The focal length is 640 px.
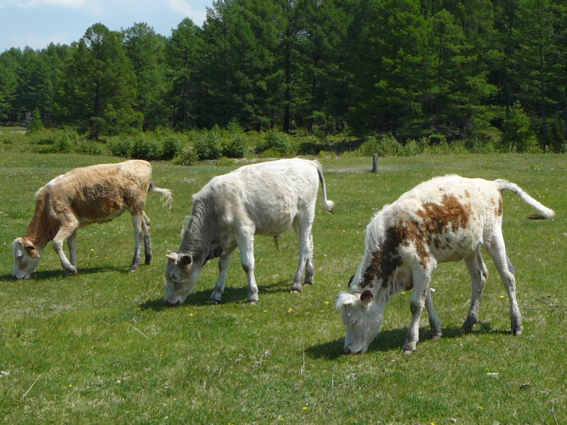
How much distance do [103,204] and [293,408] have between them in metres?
9.11

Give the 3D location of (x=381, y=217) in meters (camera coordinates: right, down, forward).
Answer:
(1.36, 0.07, 8.87)

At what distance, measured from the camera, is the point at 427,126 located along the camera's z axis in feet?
228

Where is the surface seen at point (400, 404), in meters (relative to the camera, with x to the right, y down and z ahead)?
(1.26, 2.08, 6.93)

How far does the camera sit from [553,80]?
224ft

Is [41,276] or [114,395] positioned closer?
[114,395]

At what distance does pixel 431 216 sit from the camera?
28.7ft

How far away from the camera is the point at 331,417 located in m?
6.68

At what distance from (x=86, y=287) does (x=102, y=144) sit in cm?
5393

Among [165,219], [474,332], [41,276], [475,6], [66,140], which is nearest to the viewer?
[474,332]

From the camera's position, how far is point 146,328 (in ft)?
33.3

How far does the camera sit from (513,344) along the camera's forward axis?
29.1ft

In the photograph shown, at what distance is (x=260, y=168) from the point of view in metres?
12.8

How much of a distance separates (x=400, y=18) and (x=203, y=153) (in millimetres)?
30339

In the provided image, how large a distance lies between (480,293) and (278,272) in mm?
5429

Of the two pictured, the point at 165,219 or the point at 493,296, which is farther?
the point at 165,219

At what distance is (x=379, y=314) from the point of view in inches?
342

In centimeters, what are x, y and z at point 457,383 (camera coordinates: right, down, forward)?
(203, 200, 747)

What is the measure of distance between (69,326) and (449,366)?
5.90 m

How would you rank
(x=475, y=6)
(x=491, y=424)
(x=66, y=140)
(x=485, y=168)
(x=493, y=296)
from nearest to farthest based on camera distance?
(x=491, y=424) → (x=493, y=296) → (x=485, y=168) → (x=66, y=140) → (x=475, y=6)

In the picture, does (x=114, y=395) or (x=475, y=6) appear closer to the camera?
(x=114, y=395)

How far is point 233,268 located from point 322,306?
13.0 feet

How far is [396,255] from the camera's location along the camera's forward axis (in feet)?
28.5
